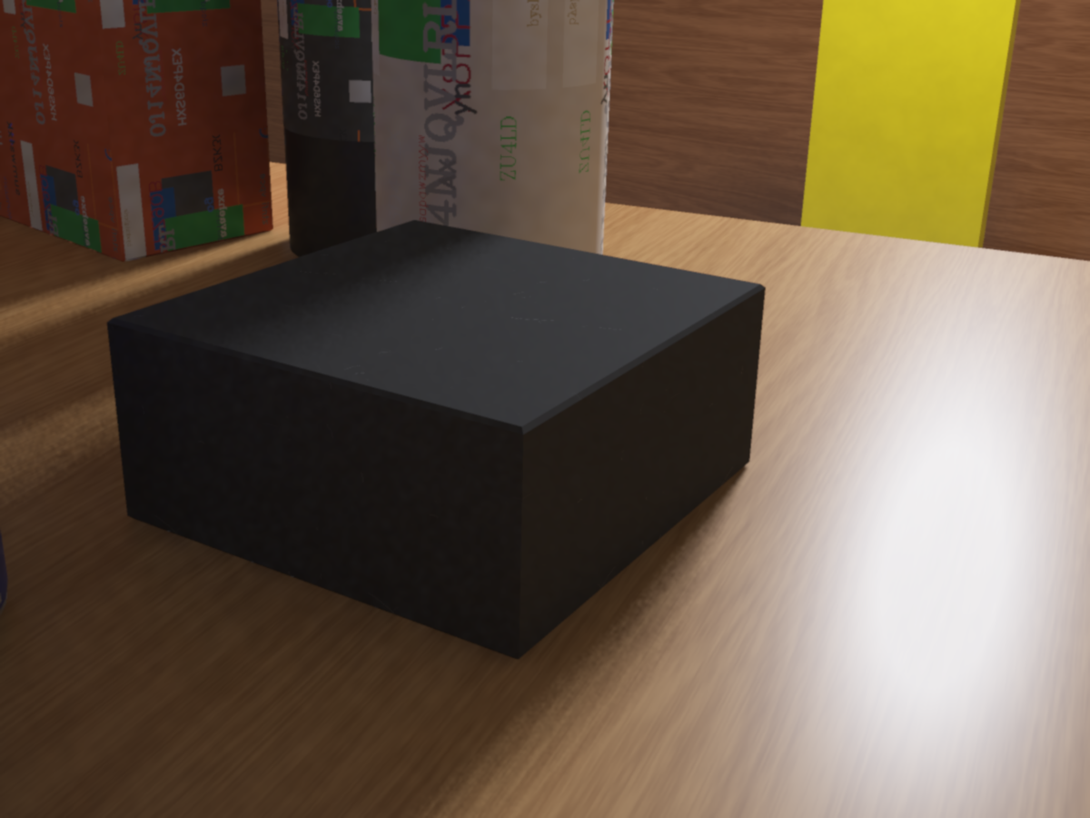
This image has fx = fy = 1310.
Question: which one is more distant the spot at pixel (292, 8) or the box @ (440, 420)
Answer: the spot at pixel (292, 8)

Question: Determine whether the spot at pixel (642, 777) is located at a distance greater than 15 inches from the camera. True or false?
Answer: false

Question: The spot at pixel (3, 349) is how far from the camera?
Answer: 13.3 inches

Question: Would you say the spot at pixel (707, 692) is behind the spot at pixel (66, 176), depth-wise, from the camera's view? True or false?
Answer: false

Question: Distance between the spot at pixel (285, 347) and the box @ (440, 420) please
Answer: 1.5 inches

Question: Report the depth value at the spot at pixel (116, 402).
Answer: 9.5 inches

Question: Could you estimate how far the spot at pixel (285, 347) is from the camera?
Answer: 8.8 inches

